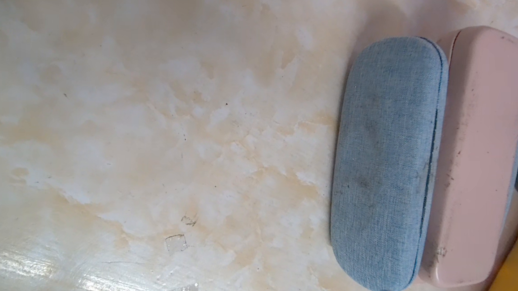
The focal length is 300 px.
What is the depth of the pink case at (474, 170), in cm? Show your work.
Physical size ≈ 15.9 cm
Opposite edges: (465, 286), (486, 26)
Apparent size = √((486 - 465)² + (286 - 26)²) = 261 px
Distance from the camera = focal length · physical size / apparent size = 300 · 15.9 / 261 = 18.3 cm
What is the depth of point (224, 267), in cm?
20.2
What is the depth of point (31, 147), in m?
0.154
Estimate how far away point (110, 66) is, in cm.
16.3
